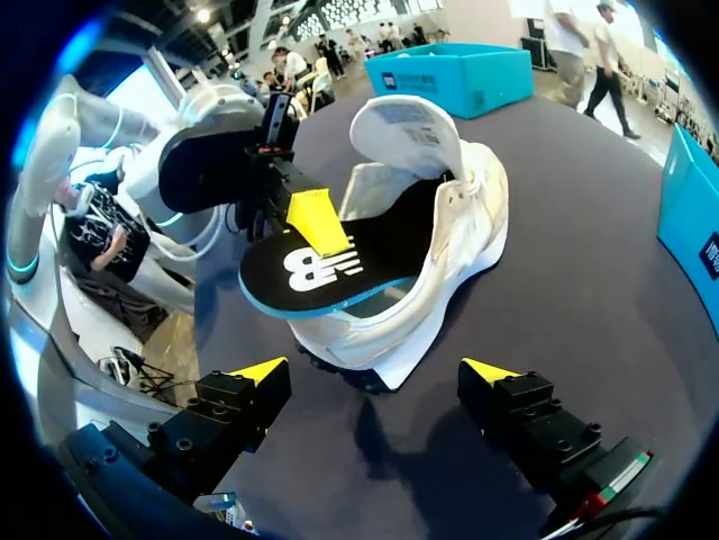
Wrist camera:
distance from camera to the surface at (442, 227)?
Estimated at 13.7 centimeters.
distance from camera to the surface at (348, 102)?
Estimated at 64.7 centimeters.
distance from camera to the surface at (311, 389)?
Estimated at 20.8 centimeters.
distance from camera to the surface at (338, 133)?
Estimated at 50.2 centimeters.
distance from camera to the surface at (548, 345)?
Estimated at 16.0 centimeters.
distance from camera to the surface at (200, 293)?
Estimated at 35.4 centimeters.
